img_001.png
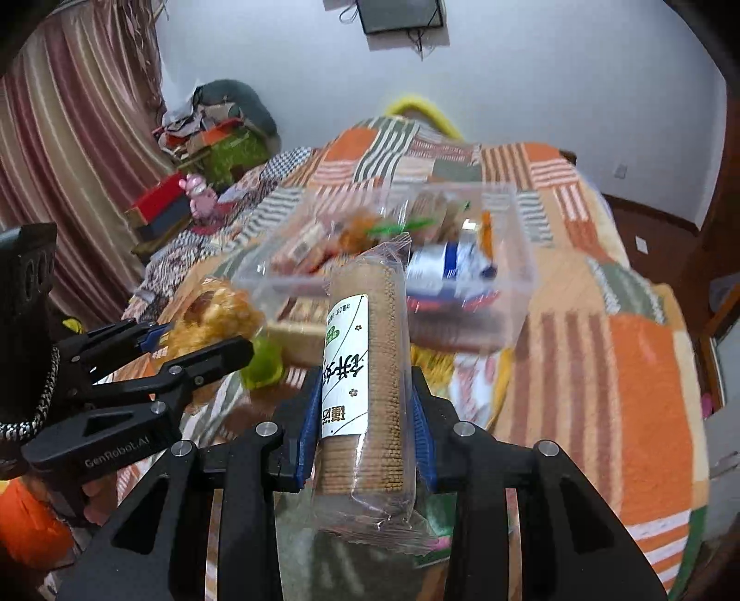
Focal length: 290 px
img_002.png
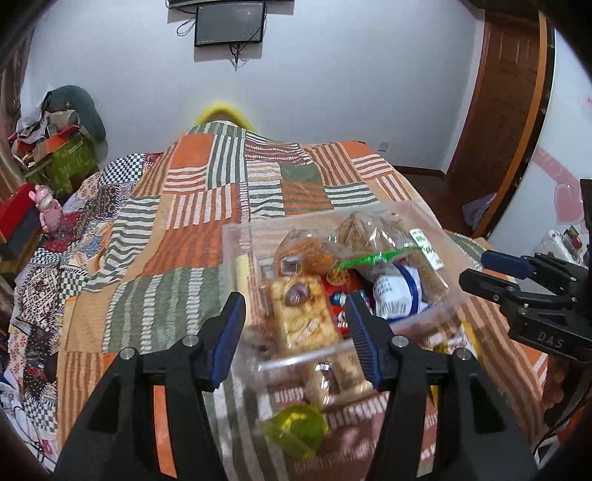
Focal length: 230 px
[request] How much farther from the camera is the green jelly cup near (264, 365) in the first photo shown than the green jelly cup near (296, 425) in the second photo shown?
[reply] 0.102 m.
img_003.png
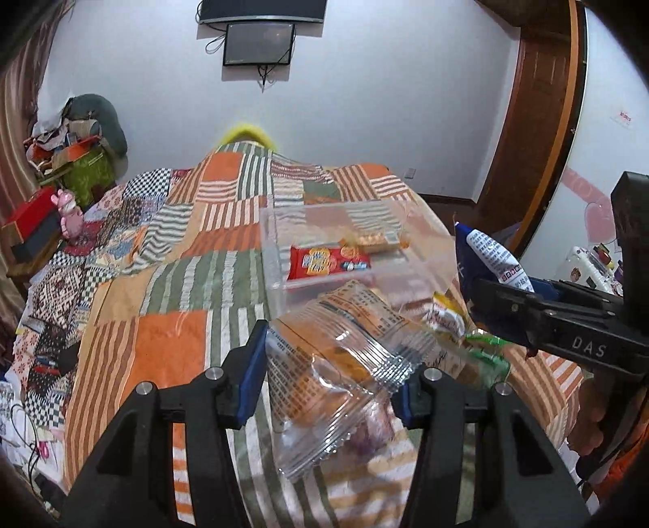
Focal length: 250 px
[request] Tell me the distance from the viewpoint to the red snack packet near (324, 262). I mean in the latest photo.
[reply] 0.336 m.
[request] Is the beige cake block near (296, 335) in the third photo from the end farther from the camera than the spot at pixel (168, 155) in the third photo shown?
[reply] No.
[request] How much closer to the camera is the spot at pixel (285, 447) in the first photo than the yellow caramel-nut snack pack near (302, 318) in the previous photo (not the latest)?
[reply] 0.104 m.
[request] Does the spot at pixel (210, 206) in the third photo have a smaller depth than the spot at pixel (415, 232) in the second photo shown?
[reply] No.
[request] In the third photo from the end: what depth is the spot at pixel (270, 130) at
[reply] 1.464 m.
